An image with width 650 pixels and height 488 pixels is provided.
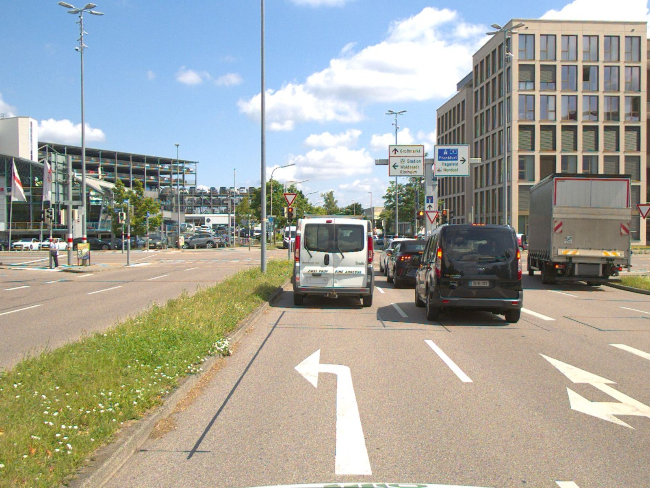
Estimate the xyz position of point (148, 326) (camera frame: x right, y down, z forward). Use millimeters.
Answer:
(-2541, 1135, 9536)

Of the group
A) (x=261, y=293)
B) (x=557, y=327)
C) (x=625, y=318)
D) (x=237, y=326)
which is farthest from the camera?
(x=261, y=293)

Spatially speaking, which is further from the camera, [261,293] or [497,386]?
[261,293]

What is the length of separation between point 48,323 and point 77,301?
172 inches

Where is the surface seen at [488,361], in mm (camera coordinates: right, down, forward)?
(2134, 1461, 8503)

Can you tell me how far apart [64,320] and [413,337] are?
22.3ft

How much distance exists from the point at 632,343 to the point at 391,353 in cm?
400

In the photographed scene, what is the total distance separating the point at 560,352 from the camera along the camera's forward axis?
9228mm

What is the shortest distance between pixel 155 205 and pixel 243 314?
189ft

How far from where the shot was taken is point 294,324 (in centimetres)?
1204

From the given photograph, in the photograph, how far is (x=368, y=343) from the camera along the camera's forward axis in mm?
9934

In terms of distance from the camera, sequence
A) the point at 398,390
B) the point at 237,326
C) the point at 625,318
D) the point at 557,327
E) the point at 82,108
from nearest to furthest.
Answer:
the point at 398,390, the point at 237,326, the point at 557,327, the point at 625,318, the point at 82,108

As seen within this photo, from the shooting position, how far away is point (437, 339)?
1029cm

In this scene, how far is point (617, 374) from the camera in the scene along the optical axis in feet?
25.3

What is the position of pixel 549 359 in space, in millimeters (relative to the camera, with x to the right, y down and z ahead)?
(2988, 1462, 8678)

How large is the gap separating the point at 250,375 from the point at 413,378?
6.06 ft

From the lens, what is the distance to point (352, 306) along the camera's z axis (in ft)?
50.0

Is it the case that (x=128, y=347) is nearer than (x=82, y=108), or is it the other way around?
(x=128, y=347)

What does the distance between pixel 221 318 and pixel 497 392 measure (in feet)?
18.3

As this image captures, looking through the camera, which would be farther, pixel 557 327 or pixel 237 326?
pixel 557 327

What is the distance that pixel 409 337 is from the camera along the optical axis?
418 inches

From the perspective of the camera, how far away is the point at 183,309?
10989mm

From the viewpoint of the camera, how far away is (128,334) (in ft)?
26.5
